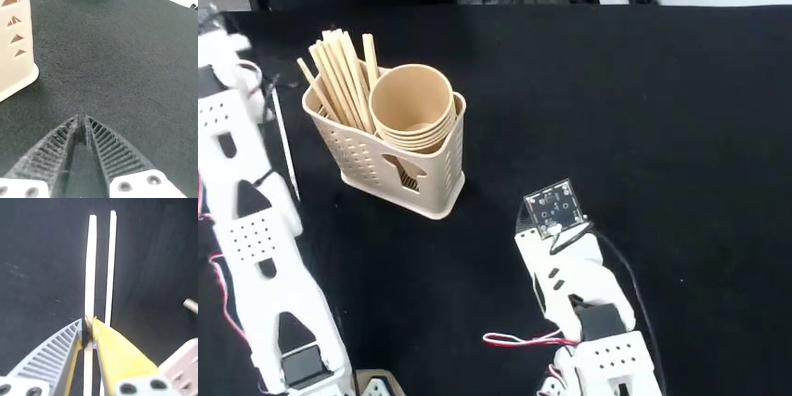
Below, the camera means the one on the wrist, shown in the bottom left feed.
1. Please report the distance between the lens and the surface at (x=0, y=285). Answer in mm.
I'd estimate 194 mm.
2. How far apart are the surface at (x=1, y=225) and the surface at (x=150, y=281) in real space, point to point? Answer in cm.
I'd say 16.4 cm.
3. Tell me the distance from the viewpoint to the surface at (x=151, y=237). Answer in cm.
Around 19.3 cm.
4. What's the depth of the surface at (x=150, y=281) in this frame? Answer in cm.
It's roughly 19.6 cm from the lens.
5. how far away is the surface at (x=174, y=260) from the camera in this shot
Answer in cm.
It's about 19.5 cm away.
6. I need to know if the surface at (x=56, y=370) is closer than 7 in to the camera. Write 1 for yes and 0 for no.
1
